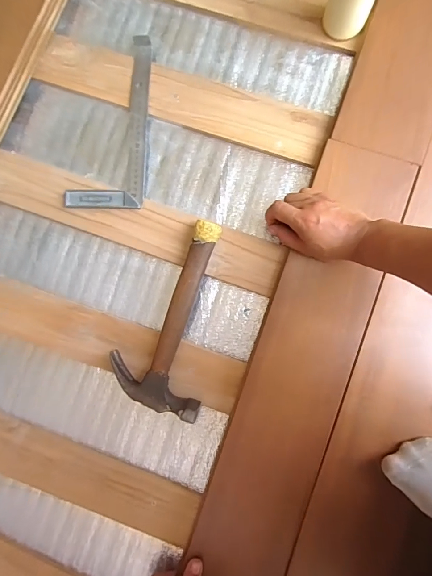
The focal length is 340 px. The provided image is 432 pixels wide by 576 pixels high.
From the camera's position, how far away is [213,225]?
48.9 cm

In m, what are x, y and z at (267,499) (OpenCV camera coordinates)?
(0.070, 0.292, 0.473)

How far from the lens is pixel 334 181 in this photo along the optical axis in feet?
1.598

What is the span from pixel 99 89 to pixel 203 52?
0.170m

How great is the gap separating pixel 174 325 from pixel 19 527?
1.261ft

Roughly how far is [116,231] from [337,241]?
321 millimetres

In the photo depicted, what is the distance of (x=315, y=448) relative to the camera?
47.2 centimetres

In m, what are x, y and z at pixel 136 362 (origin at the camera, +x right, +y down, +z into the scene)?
(-0.119, 0.112, 0.517)

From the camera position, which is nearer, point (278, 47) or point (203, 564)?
point (203, 564)

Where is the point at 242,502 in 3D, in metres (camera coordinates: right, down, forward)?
(0.036, 0.296, 0.474)

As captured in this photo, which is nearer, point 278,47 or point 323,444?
point 323,444

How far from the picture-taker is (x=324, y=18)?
50.2 centimetres

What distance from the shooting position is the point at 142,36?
51.3 centimetres

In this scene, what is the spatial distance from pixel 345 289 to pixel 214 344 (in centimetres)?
20.5

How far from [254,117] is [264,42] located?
0.118 m

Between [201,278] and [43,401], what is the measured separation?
30.6 cm

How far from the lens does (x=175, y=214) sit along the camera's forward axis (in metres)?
0.522

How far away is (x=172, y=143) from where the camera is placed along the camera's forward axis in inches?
20.71

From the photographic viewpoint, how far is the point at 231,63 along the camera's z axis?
528mm

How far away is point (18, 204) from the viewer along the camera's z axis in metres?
0.534
